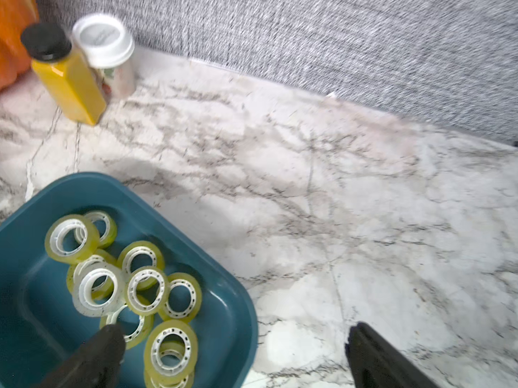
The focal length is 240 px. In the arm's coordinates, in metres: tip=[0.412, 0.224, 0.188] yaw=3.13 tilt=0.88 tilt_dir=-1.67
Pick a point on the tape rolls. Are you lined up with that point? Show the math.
Tape rolls: pixel (147, 289)
Spot straight below the gripper: (219, 327)
Error right in the picture ≈ -0.082 m
Error up in the picture ≈ 0.036 m
Picture right, in the arm's axes = (cos(yaw), sin(yaw)) = (cos(3.13), sin(3.13)) = (-1.000, 0.012)
Picture up, in the arm's axes = (-sin(yaw), cos(yaw)) = (-0.012, -1.000)
Move = error right × picture right + error up × picture up = -0.082 × (-1.000, 0.012) + 0.036 × (-0.012, -1.000) = (0.082, -0.037) m
New position = tip + move = (0.412, 0.224) + (0.082, -0.037) = (0.494, 0.187) m
Length of the move = √(0.082² + (-0.037)²) = 0.090 m
Lined up (within 0.02 m)? 0.090 ≥ 0.02, so no
